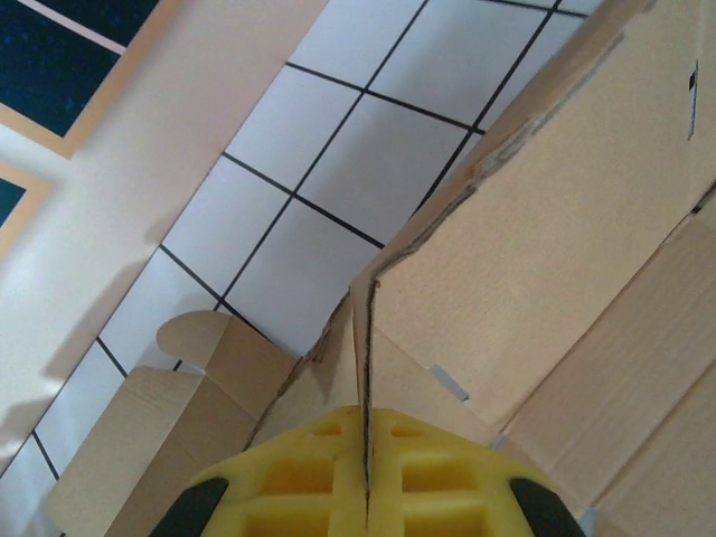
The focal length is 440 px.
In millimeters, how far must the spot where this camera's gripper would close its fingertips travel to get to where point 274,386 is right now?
215

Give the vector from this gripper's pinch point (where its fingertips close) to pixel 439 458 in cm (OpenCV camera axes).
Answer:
(1.2, -0.4, -2.3)

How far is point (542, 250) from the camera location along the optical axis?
152 millimetres

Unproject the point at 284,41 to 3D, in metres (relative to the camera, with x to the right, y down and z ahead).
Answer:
(-0.063, -0.201, 0.387)

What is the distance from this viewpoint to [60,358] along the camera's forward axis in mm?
378

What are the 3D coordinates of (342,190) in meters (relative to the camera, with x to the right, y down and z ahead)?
(-0.010, -0.059, 0.327)

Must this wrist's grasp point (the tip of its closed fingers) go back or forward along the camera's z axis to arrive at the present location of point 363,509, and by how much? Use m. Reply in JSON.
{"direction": "back", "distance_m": 0.036}

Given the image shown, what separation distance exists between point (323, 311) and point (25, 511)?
12.16 inches

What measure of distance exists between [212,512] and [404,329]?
83mm

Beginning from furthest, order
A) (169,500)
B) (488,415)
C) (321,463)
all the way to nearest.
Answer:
(169,500) > (488,415) > (321,463)

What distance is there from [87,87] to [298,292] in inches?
7.83

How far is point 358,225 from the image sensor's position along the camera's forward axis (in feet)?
1.024

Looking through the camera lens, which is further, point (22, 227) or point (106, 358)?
point (106, 358)

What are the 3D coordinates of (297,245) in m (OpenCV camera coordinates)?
(-0.044, -0.019, 0.329)

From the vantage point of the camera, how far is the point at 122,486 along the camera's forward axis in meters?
0.317

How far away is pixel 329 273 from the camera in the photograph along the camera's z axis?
1.016 feet

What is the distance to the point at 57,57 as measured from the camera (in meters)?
0.277

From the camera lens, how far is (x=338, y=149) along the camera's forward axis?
1.119 ft

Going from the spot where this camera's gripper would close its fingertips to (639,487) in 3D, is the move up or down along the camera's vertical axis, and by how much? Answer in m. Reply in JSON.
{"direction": "down", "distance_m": 0.065}

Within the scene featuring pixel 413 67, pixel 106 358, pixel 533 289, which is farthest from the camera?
pixel 106 358

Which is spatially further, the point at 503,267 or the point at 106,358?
the point at 106,358

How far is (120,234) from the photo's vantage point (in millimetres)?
363

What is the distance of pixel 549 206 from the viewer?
0.144 meters

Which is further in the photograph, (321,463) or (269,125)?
(269,125)

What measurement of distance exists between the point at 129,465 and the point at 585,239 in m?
0.330

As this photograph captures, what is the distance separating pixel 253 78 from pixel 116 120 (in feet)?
0.395
